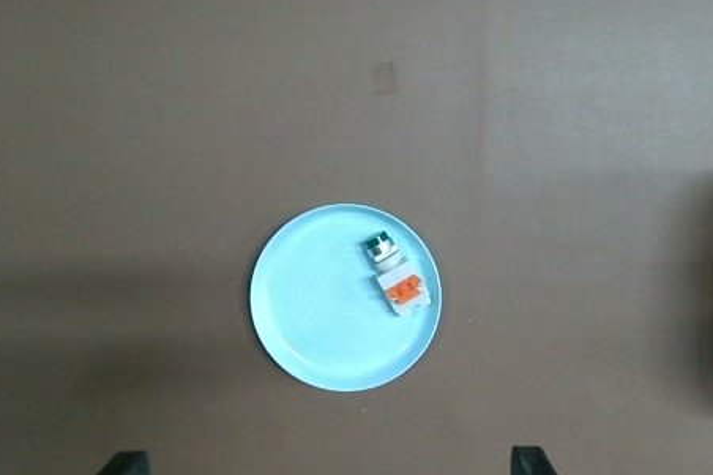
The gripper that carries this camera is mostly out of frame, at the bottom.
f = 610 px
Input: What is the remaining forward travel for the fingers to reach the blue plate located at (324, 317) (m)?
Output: Around 0.436 meters.
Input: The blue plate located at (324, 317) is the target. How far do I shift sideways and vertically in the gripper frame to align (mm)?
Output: Left by 39 millimeters and down by 62 millimeters.
